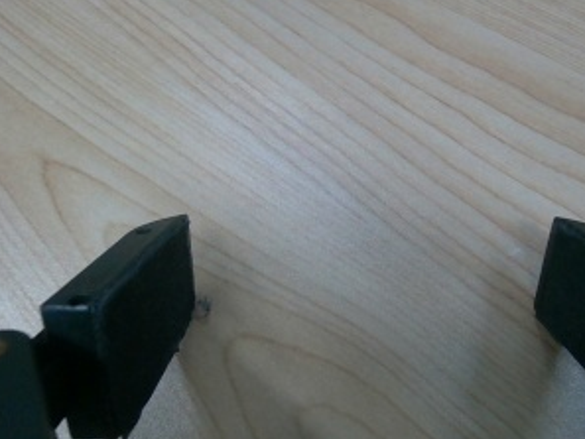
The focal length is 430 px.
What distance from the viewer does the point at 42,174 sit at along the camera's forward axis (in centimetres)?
12.6

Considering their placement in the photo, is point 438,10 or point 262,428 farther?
point 438,10

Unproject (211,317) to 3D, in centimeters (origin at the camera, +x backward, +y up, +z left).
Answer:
(-10.2, -2.3, 1.9)

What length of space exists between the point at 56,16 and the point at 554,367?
0.624 feet

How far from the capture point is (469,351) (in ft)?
0.31

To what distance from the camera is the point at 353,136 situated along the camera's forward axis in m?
0.12

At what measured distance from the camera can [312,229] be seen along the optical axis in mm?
111

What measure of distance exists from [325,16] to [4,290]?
12.8cm

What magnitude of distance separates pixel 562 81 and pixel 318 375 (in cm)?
11.7

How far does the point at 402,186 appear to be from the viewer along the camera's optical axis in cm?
11.5

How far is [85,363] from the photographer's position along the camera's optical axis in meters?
0.06

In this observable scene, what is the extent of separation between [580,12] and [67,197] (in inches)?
6.97

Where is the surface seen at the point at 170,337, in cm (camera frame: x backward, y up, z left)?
(-8.2, -2.2, 2.3)

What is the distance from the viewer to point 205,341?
10.0 centimetres

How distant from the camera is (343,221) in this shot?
11.2 cm

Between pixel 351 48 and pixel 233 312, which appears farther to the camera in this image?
pixel 351 48

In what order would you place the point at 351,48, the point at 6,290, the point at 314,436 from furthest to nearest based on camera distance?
1. the point at 351,48
2. the point at 6,290
3. the point at 314,436

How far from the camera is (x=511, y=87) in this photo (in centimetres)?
12.9

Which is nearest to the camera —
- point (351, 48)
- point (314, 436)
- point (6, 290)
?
point (314, 436)

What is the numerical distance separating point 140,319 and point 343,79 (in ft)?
0.32

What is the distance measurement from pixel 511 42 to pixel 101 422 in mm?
154

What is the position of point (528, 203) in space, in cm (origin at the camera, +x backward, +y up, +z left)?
(-11.0, 0.4, -6.3)
